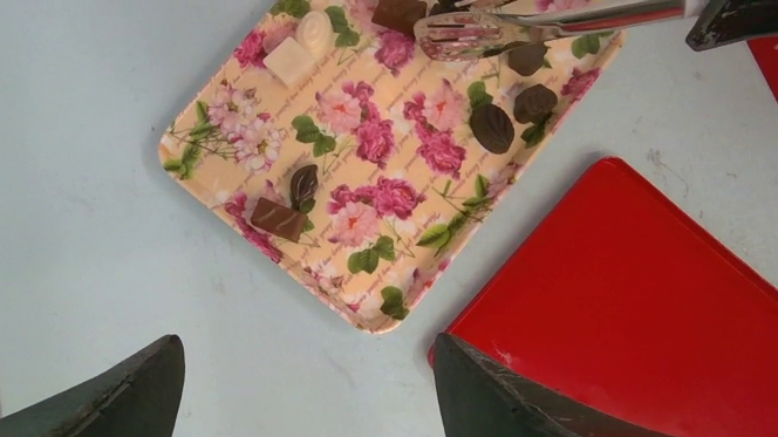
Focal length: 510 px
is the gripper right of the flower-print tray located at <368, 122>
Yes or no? no
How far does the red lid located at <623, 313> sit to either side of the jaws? right: 8.7 inches
